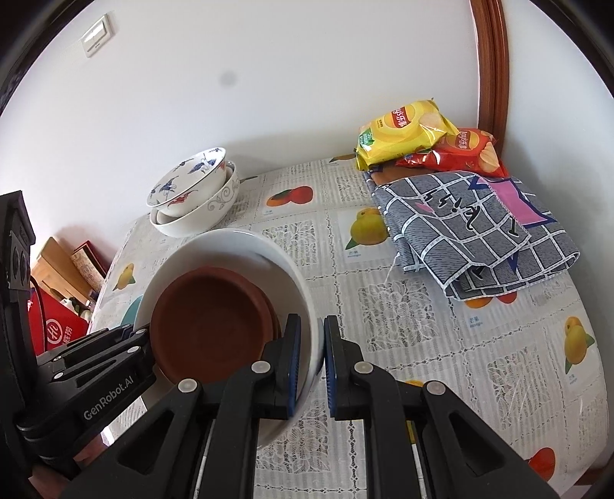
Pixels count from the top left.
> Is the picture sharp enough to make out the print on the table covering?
Yes, the print pattern is clearly visible and the scene is evenly lit.
> For this image, determine the depth of the yellow crisp bag at (403,131).
about 32.1 cm
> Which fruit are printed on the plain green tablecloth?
The tablecloth isn't plain green; it's whitish with newspaper-style print and fruit such as pears.
> From the camera, how far is point (121,222)?
about 55.0 cm
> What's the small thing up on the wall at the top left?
a white wall switch
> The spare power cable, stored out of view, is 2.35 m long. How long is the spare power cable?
2.35 m
> Can you tell how far the folded checked cloth at (472,234) is from the camera?
about 23.8 cm
